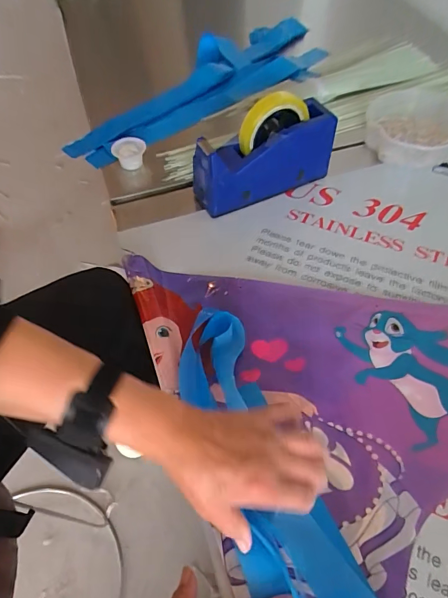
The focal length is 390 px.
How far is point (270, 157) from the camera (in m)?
0.522
